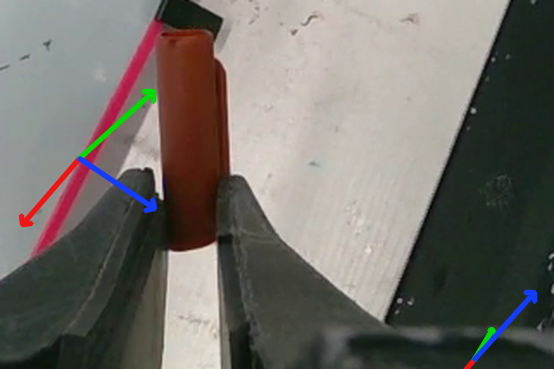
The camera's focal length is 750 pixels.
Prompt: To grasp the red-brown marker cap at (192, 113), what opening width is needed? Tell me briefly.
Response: Close to 1.2 centimetres.

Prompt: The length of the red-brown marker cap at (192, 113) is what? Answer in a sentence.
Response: It measures roughly 4.1 centimetres.

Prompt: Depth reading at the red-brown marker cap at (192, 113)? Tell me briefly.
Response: 13.9 centimetres.

